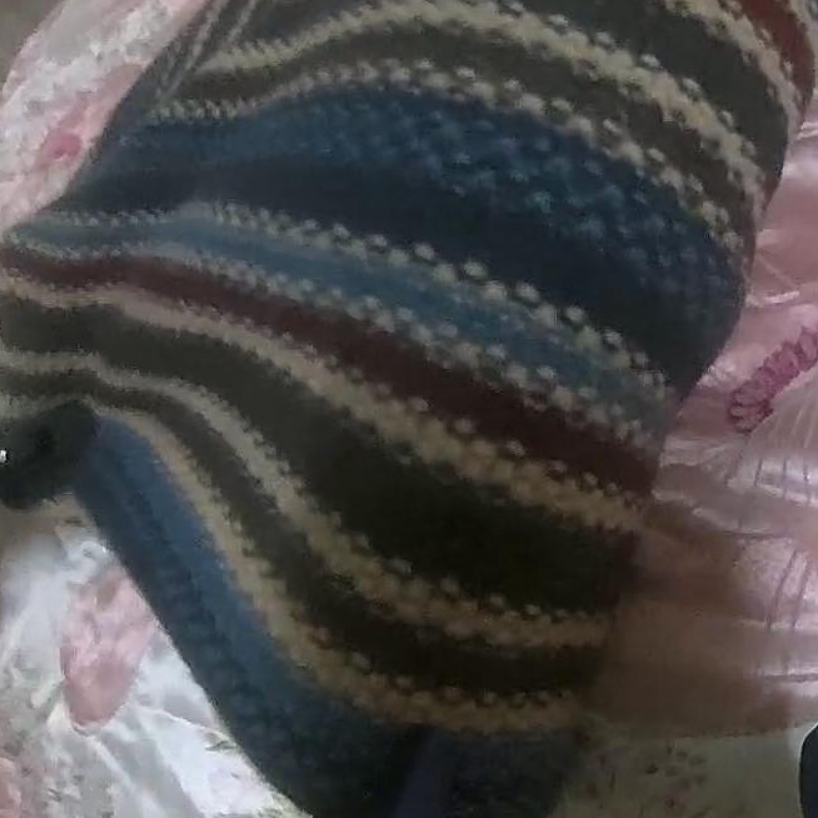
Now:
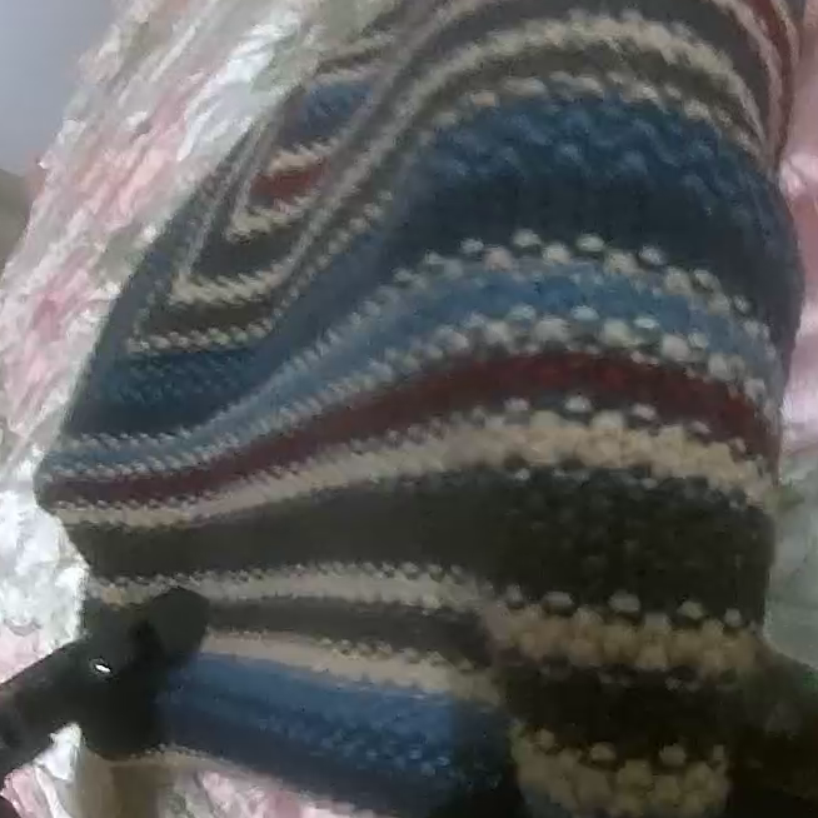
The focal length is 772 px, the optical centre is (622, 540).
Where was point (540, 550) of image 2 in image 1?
moved
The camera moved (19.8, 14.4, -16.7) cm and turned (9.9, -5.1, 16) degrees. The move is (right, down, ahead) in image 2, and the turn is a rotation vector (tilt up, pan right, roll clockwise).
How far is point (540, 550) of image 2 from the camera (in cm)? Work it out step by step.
Match in image 1: it moved, so can't triangulate
Depth by eye ~ 9.6 cm
